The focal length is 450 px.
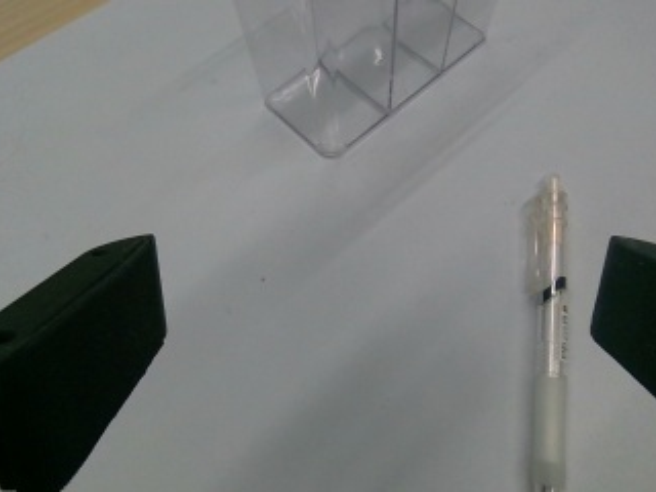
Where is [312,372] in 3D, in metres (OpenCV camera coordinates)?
(-0.006, 0.053, 0.188)

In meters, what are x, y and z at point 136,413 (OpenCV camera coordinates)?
(-0.080, 0.070, 0.189)

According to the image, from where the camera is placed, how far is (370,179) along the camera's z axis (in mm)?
225

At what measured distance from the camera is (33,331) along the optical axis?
2.46 inches

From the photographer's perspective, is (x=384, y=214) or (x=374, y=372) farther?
(x=384, y=214)

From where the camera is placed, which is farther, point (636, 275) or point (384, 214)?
point (384, 214)

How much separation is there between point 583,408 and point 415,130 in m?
0.152

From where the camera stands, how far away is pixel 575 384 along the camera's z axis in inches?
6.89

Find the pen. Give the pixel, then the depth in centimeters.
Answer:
[552,339], 18.2 centimeters

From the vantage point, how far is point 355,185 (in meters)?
0.224

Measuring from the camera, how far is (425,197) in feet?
0.713

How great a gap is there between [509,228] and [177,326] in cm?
15.9

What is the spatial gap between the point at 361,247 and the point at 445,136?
0.253 feet

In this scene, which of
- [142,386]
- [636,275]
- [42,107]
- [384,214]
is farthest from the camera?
[42,107]

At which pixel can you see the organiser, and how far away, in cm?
[365, 62], 20.3 cm

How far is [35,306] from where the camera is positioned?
69 mm

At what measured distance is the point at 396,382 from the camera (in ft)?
0.600

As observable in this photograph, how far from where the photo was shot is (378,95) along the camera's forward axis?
0.226 meters
